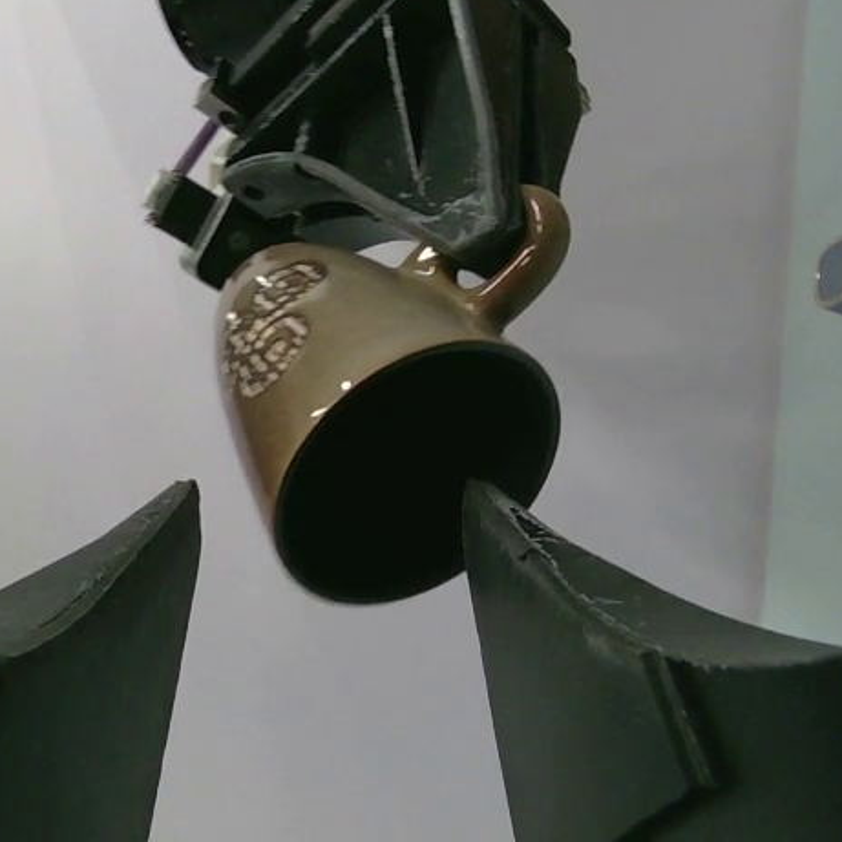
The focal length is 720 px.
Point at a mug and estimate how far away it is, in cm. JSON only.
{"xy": [377, 347], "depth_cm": 13.2}
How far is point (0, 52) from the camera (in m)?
0.732
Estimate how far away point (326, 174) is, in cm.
19.5
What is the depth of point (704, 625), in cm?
7.4
